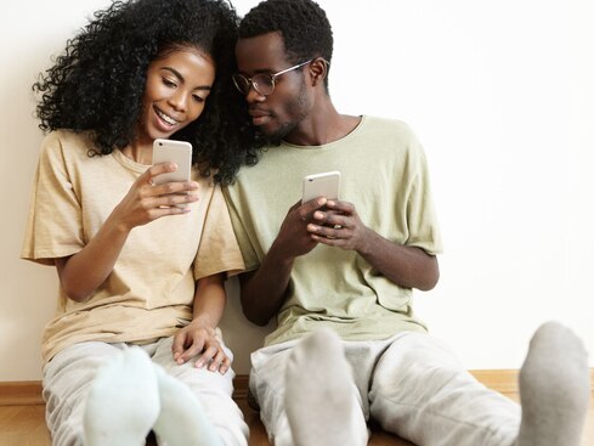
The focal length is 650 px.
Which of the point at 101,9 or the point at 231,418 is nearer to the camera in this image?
the point at 231,418

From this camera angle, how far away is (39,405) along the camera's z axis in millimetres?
1884

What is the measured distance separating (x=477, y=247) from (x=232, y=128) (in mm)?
834

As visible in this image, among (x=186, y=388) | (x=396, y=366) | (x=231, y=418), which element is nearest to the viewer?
(x=186, y=388)

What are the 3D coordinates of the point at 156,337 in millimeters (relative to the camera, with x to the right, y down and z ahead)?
(-353, 286, 1628)

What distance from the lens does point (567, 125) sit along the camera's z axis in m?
2.04

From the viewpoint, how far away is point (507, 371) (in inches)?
80.4

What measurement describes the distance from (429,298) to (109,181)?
1006 millimetres

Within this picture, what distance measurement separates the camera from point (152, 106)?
1.68m

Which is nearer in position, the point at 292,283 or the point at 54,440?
the point at 54,440

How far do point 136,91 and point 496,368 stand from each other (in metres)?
1.35

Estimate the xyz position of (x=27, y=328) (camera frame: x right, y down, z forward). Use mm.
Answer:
(-784, 307, 1880)

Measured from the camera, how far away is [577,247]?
6.75 feet

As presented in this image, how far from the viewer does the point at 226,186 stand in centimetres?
181

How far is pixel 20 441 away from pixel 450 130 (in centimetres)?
146

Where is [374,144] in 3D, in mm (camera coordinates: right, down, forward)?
(212, -216, 1800)

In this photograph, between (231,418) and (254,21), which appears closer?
(231,418)

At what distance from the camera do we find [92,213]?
1638mm

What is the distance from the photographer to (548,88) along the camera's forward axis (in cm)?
203

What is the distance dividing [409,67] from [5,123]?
1.19m

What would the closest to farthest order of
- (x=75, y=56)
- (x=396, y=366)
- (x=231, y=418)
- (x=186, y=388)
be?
1. (x=186, y=388)
2. (x=231, y=418)
3. (x=396, y=366)
4. (x=75, y=56)

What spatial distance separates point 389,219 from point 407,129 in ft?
0.86

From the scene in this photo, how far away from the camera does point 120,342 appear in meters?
1.59
